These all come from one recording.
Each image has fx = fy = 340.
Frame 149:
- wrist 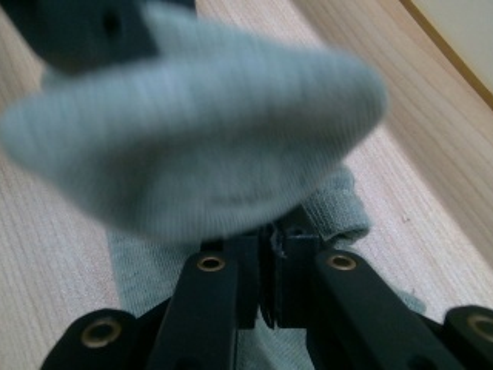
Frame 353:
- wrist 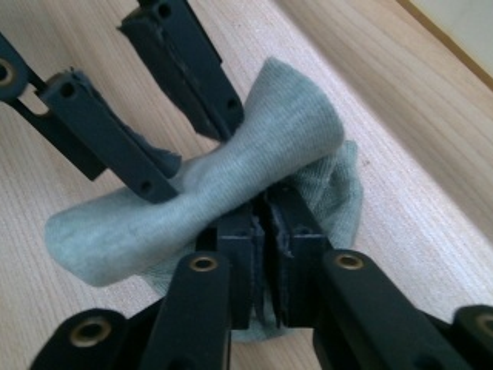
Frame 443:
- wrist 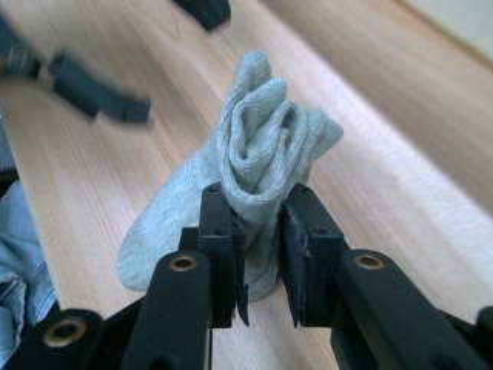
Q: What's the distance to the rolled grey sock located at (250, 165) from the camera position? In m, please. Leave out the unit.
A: 0.084
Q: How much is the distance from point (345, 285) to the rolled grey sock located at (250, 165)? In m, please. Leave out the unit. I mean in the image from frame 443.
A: 0.035
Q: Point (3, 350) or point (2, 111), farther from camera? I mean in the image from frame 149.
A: point (2, 111)
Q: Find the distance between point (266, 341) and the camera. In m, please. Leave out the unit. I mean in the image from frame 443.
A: 0.129
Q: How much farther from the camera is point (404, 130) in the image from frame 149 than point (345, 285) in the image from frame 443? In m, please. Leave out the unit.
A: 0.065
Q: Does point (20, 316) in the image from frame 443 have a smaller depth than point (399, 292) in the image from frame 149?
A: Nope.
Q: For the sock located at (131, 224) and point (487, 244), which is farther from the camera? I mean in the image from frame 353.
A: point (487, 244)
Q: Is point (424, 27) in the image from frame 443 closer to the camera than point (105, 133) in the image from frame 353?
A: Nope.
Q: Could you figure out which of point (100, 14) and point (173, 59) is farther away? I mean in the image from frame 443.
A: point (100, 14)
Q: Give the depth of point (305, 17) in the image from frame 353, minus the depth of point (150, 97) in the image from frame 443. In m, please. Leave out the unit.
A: -0.035
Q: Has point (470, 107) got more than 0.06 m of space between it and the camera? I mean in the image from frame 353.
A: Yep.
